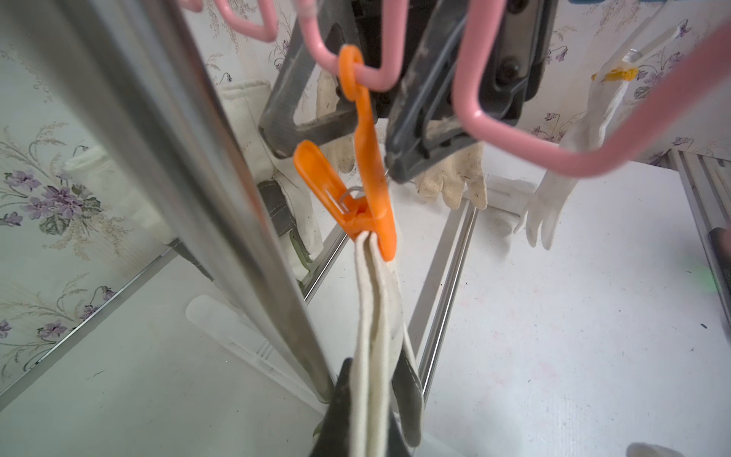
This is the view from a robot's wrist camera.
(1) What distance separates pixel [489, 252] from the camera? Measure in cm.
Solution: 38.5 centimetres.
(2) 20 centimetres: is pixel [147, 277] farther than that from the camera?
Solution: Yes.
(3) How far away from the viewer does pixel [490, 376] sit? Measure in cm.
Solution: 28.5 centimetres.
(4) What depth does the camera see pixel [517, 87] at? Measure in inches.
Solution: 3.8 inches.
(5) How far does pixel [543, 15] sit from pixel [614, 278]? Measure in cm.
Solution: 41.9 centimetres.
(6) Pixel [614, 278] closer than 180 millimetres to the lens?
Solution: No.
